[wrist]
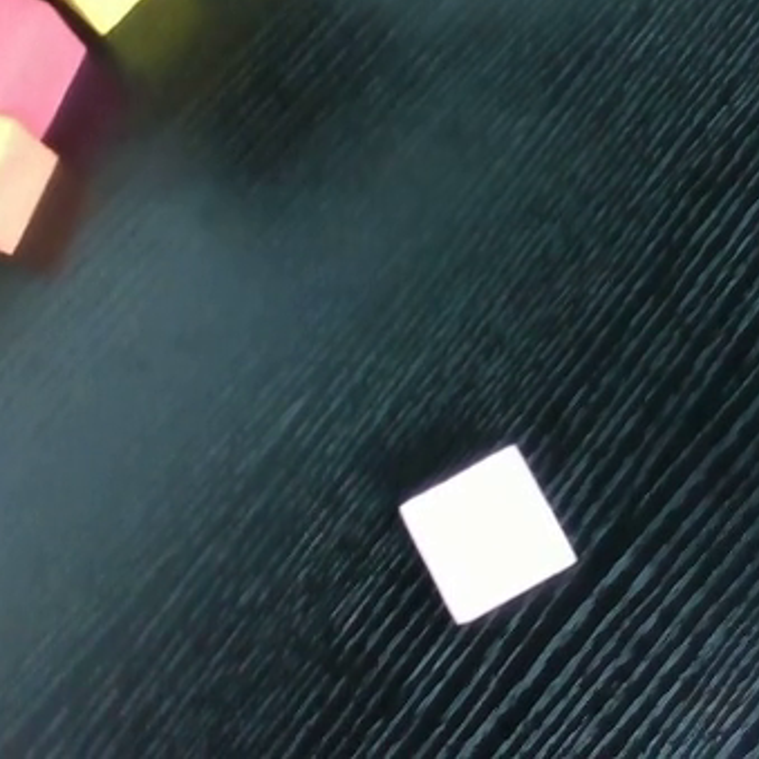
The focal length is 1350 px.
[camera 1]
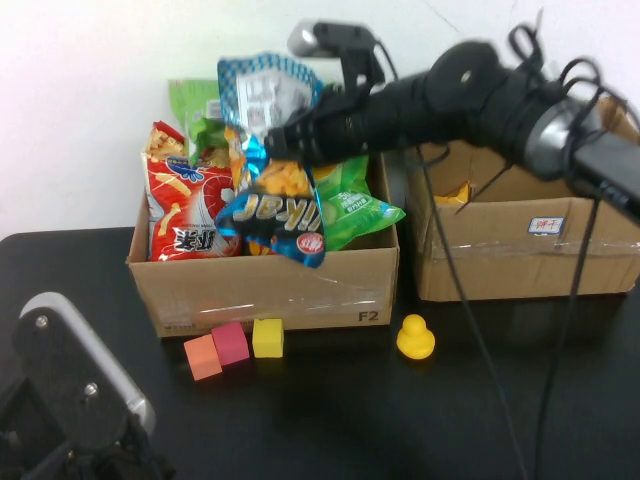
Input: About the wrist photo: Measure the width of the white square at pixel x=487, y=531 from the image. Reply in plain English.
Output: Probably around 1.5 inches.
